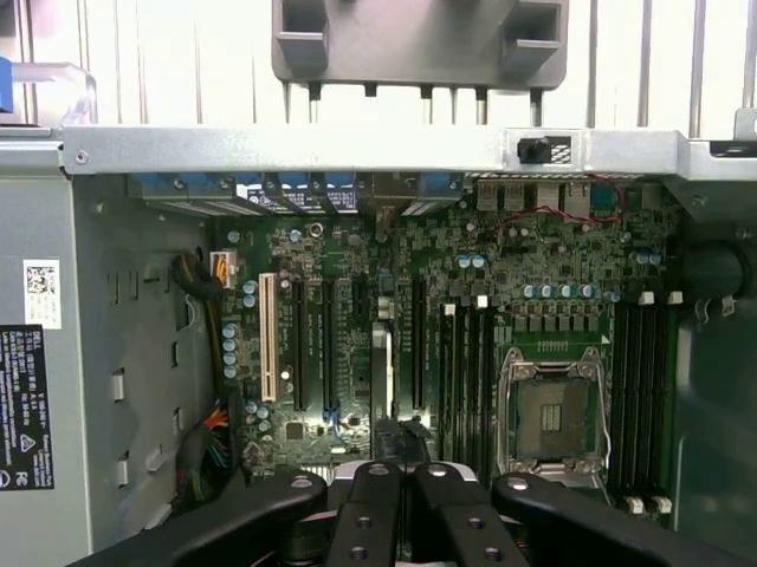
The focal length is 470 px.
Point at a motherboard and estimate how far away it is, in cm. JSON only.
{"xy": [474, 321], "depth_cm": 32.2}
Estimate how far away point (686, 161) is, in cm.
18.2
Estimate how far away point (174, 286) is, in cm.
26.3
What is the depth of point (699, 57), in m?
0.336
